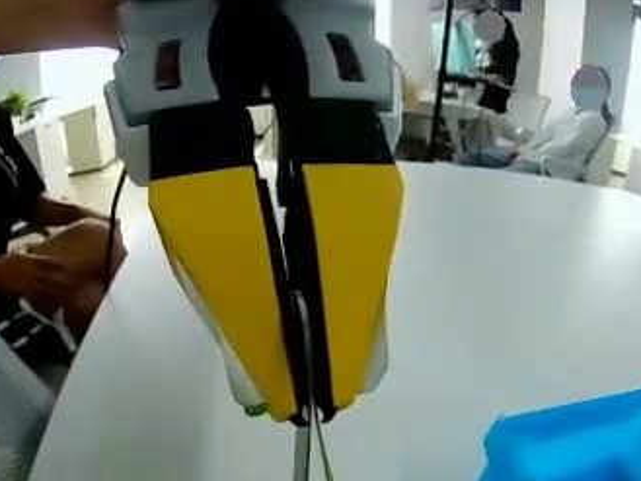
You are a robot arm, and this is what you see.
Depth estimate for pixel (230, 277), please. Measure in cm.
Depth: 7.3cm.
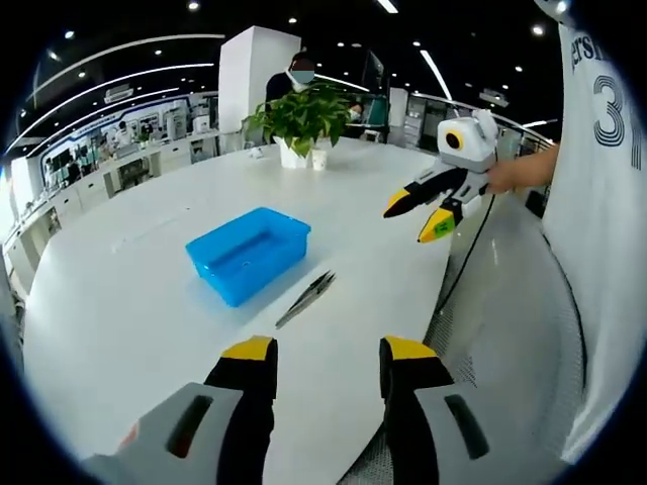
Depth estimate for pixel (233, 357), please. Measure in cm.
Depth: 8.1cm.
